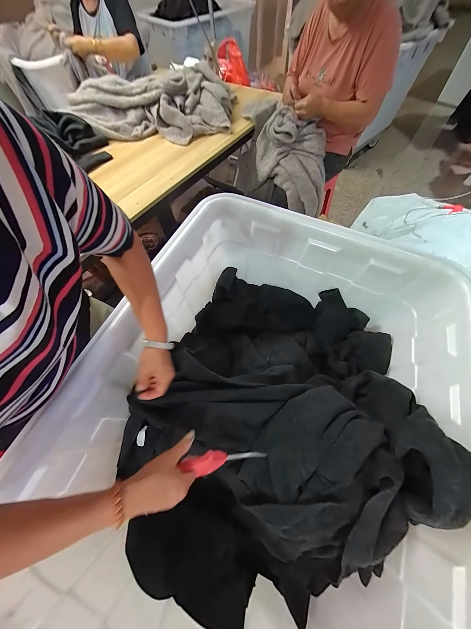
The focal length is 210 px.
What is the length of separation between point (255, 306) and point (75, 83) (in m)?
1.673

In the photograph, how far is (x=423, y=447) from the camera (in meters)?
0.363

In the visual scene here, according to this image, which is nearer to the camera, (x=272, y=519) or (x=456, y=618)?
(x=456, y=618)

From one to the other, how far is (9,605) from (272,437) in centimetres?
50.4

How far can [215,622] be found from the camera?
0.432 m

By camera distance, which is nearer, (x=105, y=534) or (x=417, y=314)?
(x=105, y=534)

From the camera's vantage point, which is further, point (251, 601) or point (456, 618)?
point (251, 601)

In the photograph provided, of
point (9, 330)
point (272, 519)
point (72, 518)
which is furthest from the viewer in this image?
point (272, 519)

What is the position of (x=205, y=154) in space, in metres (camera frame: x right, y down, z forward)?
(-0.136, -0.735, 0.972)

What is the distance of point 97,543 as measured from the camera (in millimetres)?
469

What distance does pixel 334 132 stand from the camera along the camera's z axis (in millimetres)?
942

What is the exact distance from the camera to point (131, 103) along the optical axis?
37.54 inches

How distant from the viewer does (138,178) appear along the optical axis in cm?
91.9

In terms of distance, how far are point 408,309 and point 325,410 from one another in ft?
1.315

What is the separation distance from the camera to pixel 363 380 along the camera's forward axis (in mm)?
608

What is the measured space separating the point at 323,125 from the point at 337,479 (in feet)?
4.157

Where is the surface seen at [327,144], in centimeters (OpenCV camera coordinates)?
(41.1, -75.7, 94.3)

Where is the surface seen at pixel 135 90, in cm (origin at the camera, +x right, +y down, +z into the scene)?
(-43.9, -98.5, 93.1)

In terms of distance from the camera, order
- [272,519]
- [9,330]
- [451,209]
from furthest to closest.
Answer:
[451,209], [272,519], [9,330]

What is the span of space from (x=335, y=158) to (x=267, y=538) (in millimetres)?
1437

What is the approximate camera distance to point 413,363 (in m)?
0.562

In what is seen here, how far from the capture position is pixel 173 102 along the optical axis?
913 millimetres

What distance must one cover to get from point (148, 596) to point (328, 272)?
0.884 meters
